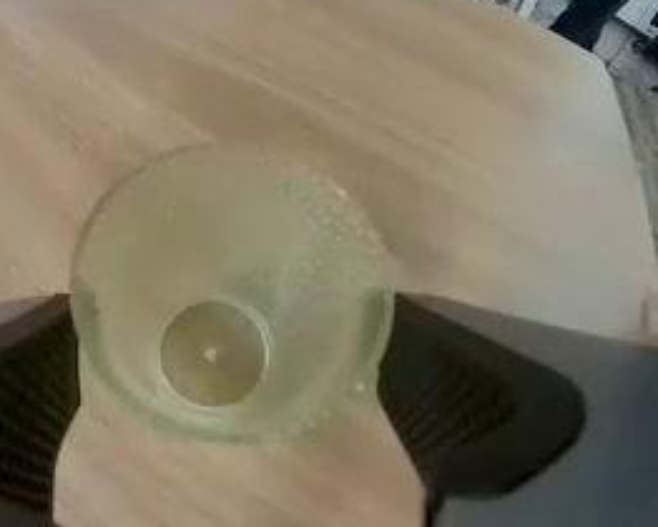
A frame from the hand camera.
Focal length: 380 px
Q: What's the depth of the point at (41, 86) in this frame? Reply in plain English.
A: The point at (41, 86) sits 19.4 centimeters from the camera.
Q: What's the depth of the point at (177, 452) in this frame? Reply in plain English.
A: The point at (177, 452) sits 14.8 centimeters from the camera.
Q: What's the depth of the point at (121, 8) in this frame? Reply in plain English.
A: The point at (121, 8) sits 25.8 centimeters from the camera.
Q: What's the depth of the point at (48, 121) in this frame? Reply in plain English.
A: The point at (48, 121) sits 18.5 centimeters from the camera.
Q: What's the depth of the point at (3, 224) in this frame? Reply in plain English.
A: The point at (3, 224) sits 15.3 centimeters from the camera.
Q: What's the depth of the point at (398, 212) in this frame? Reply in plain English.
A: The point at (398, 212) sits 24.2 centimeters from the camera.
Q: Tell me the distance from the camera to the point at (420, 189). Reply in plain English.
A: In camera coordinates, the point at (420, 189) has a depth of 25.8 centimeters.
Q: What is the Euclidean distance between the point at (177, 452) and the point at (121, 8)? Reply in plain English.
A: The direct distance between the point at (177, 452) and the point at (121, 8) works out to 35.3 centimeters.
